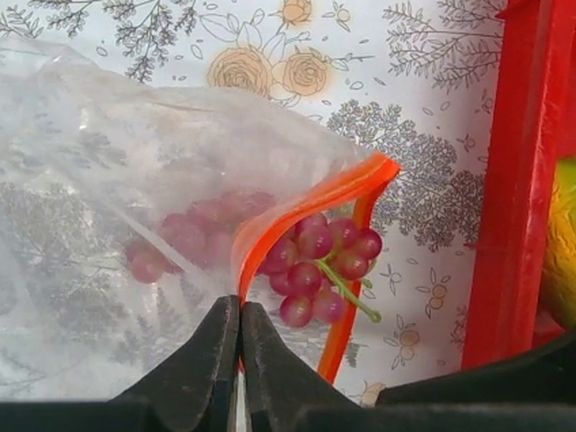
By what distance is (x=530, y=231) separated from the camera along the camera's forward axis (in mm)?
280

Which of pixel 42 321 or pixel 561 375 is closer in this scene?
pixel 561 375

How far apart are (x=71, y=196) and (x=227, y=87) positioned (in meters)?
0.115

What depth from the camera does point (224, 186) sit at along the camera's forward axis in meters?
0.320

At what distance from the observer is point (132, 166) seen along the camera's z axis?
318mm

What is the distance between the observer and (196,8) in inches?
12.77

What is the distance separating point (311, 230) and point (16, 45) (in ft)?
0.668

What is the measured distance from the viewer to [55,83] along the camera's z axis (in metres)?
0.309

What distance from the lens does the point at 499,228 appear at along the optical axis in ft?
1.065

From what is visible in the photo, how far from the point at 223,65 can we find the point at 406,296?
0.612 feet

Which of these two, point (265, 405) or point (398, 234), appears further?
point (398, 234)

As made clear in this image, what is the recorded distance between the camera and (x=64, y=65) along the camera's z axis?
310 mm

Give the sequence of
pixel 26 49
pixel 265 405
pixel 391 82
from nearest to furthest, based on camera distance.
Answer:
pixel 265 405 → pixel 26 49 → pixel 391 82

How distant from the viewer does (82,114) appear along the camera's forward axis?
31.2 centimetres

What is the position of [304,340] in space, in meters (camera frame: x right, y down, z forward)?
(0.011, 0.079, 0.337)

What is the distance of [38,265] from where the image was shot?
1.010 ft

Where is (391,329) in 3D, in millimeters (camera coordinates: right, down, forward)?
(67, 74, 349)

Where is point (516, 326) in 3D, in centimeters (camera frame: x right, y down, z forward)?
(11.7, 5.7, 28.0)

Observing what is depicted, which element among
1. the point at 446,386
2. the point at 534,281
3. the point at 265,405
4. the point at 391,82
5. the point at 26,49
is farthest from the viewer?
the point at 391,82

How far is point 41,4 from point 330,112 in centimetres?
18.4

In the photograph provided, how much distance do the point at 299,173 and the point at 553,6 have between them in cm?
15.6

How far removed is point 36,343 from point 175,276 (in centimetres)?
9.4
